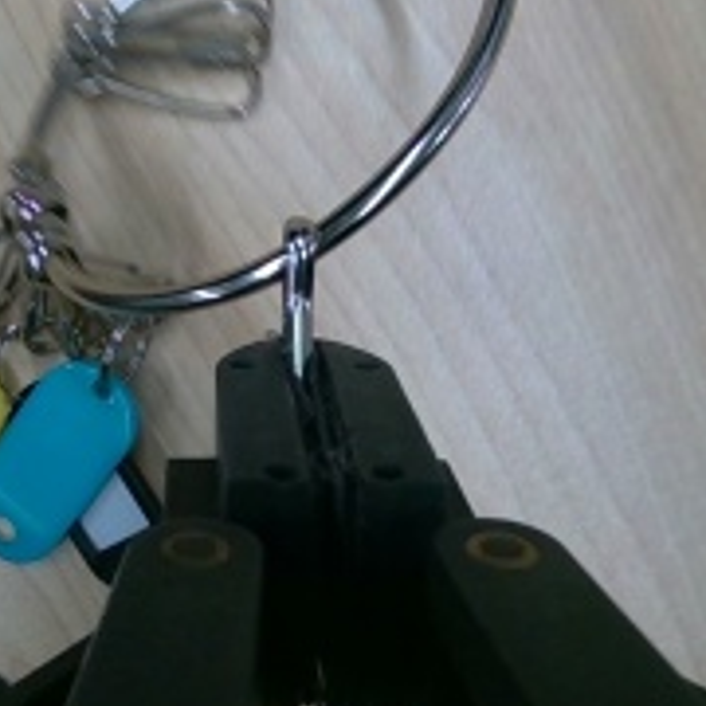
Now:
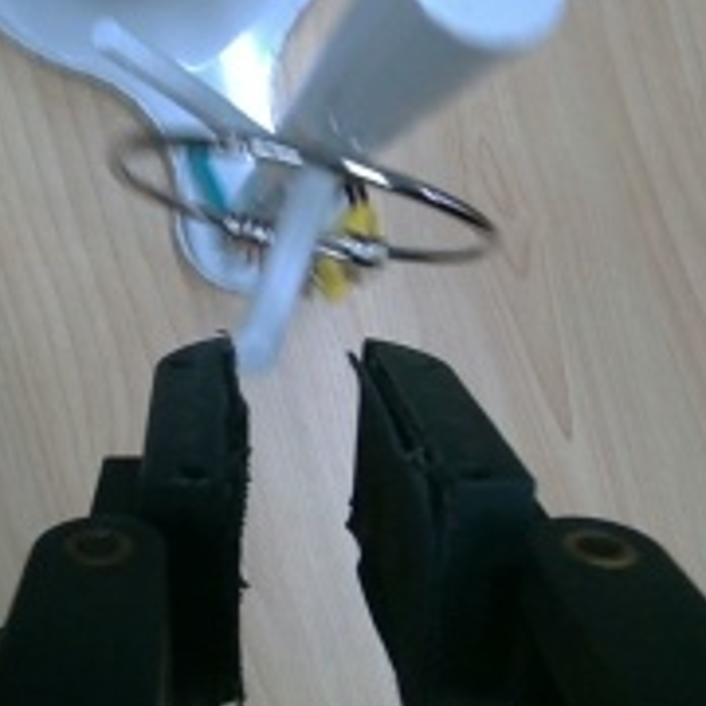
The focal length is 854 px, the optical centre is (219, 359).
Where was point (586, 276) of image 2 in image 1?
out of view
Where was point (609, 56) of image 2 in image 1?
out of view
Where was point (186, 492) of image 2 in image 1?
on the gripper
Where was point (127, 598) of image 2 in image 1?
on the gripper
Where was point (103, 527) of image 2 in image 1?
on the gripper
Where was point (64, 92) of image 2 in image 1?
out of view
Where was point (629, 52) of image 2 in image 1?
out of view
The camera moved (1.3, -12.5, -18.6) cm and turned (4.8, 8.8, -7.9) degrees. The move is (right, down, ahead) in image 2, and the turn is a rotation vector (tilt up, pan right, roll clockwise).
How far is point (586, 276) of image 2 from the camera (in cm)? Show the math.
In image 1: out of view, so can't triangulate
Estimated depth ≈ 36.0 cm
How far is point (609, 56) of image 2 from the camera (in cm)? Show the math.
In image 1: out of view, so can't triangulate
Estimated depth ≈ 35.8 cm
